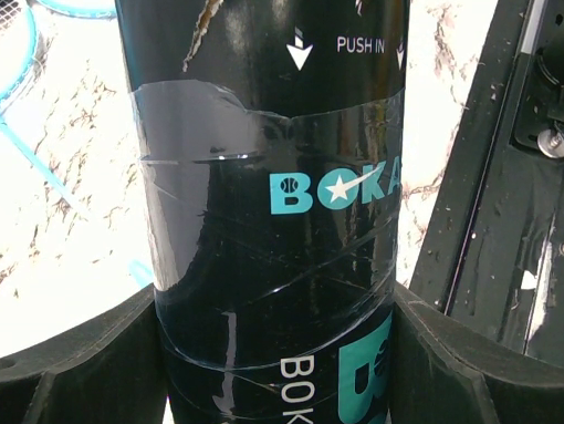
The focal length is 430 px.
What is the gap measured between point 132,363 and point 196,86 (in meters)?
0.063

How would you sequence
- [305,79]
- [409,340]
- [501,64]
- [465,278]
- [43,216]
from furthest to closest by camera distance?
[501,64] > [43,216] > [465,278] > [409,340] > [305,79]

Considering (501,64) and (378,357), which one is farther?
(501,64)

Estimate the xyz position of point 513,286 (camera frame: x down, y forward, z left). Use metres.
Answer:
(0.060, 0.338, -0.187)

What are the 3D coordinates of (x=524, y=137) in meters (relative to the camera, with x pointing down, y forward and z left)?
(-0.067, 0.381, -0.218)

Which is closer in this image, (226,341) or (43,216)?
(226,341)

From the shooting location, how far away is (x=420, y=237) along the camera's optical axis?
35.5 cm

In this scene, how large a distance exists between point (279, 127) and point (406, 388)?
6.9 centimetres

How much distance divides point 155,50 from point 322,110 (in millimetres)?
32

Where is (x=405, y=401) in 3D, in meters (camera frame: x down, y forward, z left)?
(0.046, 0.103, -0.030)

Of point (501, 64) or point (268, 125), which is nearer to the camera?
point (268, 125)

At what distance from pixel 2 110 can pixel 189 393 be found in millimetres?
413

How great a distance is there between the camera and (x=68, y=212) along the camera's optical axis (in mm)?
370

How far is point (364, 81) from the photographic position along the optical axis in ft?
0.262

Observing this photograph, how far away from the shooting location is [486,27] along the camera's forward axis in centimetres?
43.8

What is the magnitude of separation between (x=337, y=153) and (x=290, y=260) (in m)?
0.022

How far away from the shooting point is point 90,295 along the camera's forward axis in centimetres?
34.3

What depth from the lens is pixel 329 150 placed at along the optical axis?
80 mm

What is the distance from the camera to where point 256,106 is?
3.00 inches

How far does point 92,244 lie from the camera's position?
0.358 m

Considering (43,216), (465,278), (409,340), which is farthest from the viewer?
(43,216)

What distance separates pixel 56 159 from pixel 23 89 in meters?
0.087

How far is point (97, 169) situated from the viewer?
15.13 inches
